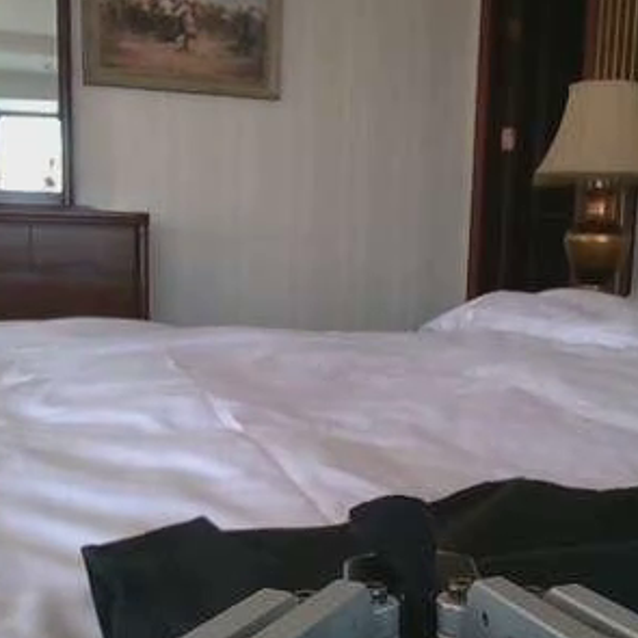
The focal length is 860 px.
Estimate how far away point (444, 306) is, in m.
4.08
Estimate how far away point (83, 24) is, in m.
3.28
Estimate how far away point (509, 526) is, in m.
0.49
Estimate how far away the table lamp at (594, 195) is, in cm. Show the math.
True size ≈ 60.4 cm
Opposite edges: (569, 266), (635, 83)
Size in the image = sqrt((635 - 569)^2 + (266 - 83)^2) = 195 px
Distance from the camera = focal length * true size / size in the image = 860 * 60.4 / 195 = 266.4 cm
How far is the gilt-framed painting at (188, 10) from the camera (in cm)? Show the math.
True size ≈ 79.2 cm
Opposite edges: (82, 2), (280, 18)
Size in the image = sqrt((280 - 82)^2 + (18 - 2)^2) = 199 px
Distance from the camera = focal length * true size / size in the image = 860 * 79.2 / 199 = 342.3 cm
